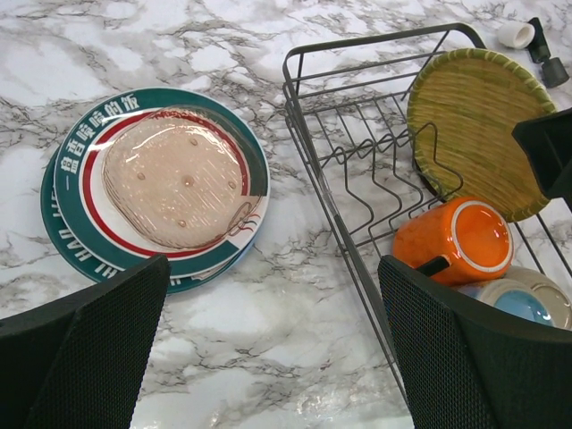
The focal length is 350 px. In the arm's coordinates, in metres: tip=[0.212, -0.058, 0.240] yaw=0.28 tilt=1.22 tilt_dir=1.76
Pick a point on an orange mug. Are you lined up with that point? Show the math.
Orange mug: at (458, 243)
Where the gripper would land, going straight down: (233, 308)
Error right in the picture ~ 0.195 m
Error up in the picture ~ 0.052 m
Picture right, in the arm's axes = (cos(yaw), sin(yaw)) = (cos(0.28), sin(0.28)) = (0.961, 0.276)
Picture up, in the arm's axes = (-sin(yaw), cos(yaw)) = (-0.276, 0.961)
Move = error right * picture right + error up * picture up = 0.195 * (0.961, 0.276) + 0.052 * (-0.276, 0.961) = (0.173, 0.104) m
Goal = tip + move = (0.212, -0.058) + (0.173, 0.104) = (0.385, 0.046) m
Distance to move = sqrt(0.173**2 + 0.104**2) = 0.202 m
Lined up (within 0.02 m)? 0.202 >= 0.02, so no
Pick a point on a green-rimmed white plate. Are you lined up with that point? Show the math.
Green-rimmed white plate: at (96, 223)
Where the gripper would land, going straight down: (233, 308)
Error right in the picture ~ -0.131 m
Error up in the picture ~ 0.070 m
Picture right, in the arm's axes = (cos(yaw), sin(yaw)) = (cos(0.28), sin(0.28)) = (0.961, 0.276)
Picture up, in the arm's axes = (-sin(yaw), cos(yaw)) = (-0.276, 0.961)
Move = error right * picture right + error up * picture up = -0.131 * (0.961, 0.276) + 0.070 * (-0.276, 0.961) = (-0.145, 0.031) m
Goal = tip + move = (0.212, -0.058) + (-0.145, 0.031) = (0.067, -0.027) m
Distance to move = sqrt((-0.145)**2 + 0.031**2) = 0.148 m
Lined up (within 0.02 m)? 0.148 >= 0.02, so no
